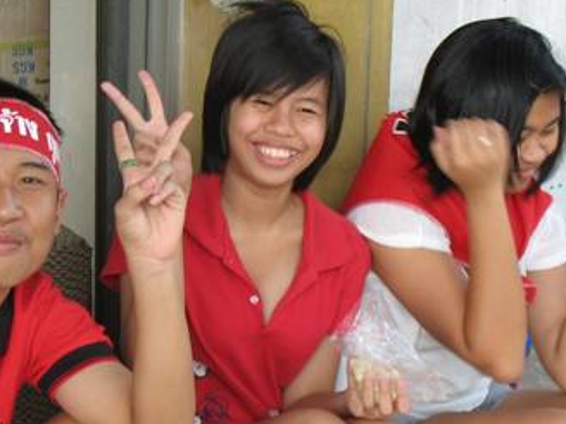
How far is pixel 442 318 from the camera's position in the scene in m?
2.89

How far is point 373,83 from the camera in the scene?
3.42m

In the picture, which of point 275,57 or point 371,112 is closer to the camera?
point 275,57

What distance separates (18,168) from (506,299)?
2.89 feet

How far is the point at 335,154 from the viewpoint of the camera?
133 inches

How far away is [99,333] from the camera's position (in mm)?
2562

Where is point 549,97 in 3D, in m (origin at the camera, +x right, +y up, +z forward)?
(0.47, 0.20, 2.84)

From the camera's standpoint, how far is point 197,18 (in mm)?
3161

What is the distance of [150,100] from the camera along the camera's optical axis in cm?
255

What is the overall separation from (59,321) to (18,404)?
0.67 m

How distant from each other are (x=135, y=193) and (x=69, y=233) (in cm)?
93

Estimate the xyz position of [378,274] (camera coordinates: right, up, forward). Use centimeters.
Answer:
(18, -12, 296)

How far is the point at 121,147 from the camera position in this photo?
8.24 ft

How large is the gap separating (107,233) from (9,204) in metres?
0.99

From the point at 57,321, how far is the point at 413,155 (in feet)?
2.64

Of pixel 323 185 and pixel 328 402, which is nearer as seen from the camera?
pixel 328 402

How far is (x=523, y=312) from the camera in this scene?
9.18 ft

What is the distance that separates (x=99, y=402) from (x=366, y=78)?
118 cm

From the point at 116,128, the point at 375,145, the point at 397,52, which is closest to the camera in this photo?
the point at 116,128

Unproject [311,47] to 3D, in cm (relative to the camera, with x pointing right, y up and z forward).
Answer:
(5, 29, 282)

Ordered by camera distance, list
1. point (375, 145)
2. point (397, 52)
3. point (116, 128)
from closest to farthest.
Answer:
point (116, 128) < point (375, 145) < point (397, 52)

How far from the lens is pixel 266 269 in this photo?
9.43ft
